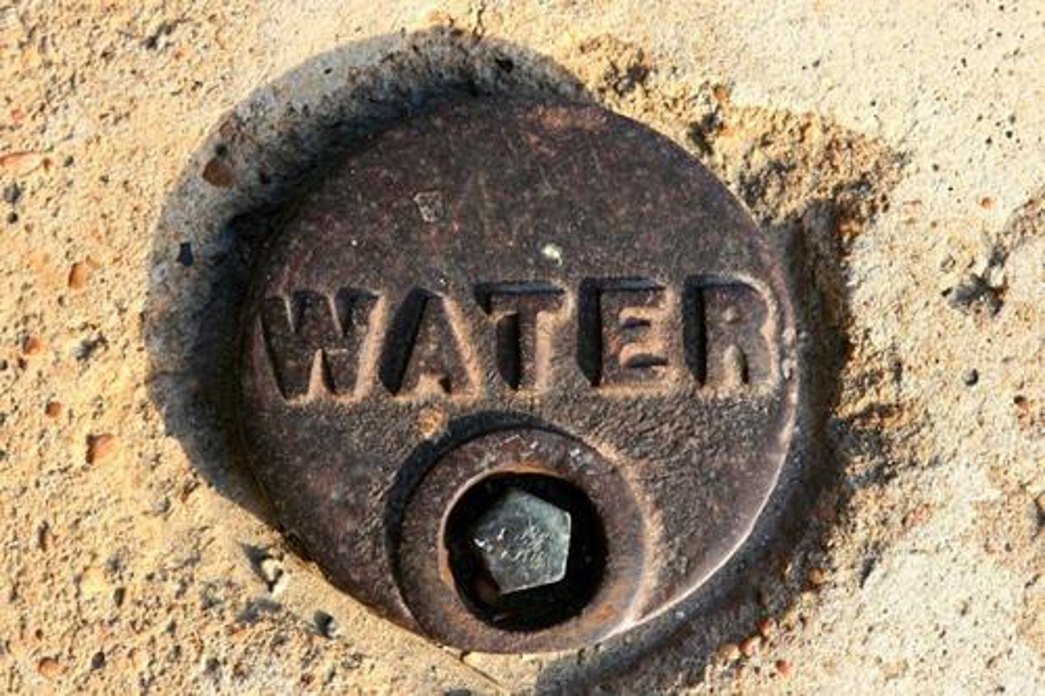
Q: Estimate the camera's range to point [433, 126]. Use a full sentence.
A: The distance from the camera to point [433, 126] comes out to 427 millimetres.
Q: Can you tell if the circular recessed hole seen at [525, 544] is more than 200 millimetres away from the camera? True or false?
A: true
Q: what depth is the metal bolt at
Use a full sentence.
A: Relative to the camera, the metal bolt sits at a depth of 412 millimetres.
